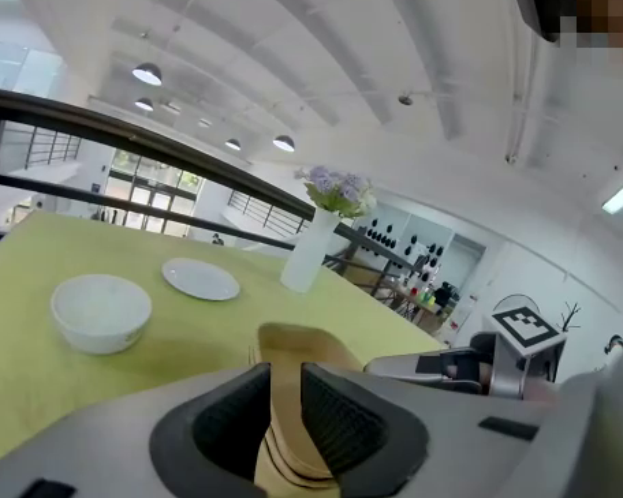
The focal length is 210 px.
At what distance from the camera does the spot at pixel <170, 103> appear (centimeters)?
It's 414.1 cm away.
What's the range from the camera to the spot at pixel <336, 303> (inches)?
Around 24.9 in.
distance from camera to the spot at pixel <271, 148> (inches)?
236.1 in, roughly.
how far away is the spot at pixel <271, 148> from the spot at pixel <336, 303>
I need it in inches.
I'd say 253.8 in.
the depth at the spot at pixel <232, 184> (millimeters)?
699 mm, roughly.
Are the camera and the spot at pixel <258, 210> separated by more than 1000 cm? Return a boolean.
false
